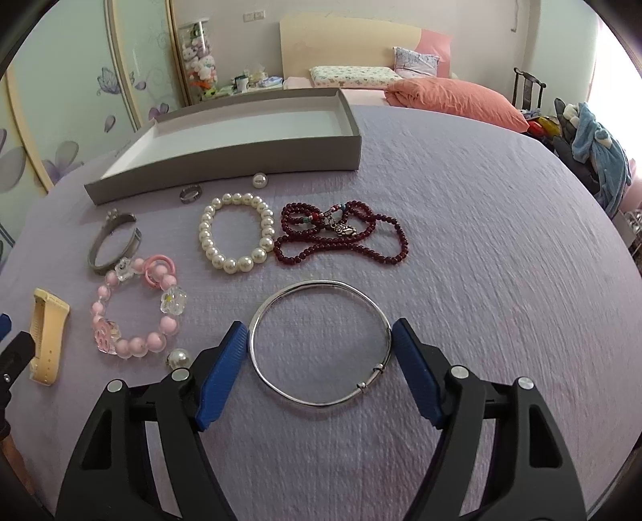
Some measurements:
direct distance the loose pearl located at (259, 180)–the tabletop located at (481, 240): 18.5 cm
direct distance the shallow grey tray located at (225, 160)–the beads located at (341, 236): 12.6 cm
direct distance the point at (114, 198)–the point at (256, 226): 20.6 cm
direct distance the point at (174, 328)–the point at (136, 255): 8.9 cm
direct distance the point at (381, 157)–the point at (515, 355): 21.2 cm
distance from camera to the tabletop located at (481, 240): 16.1 cm
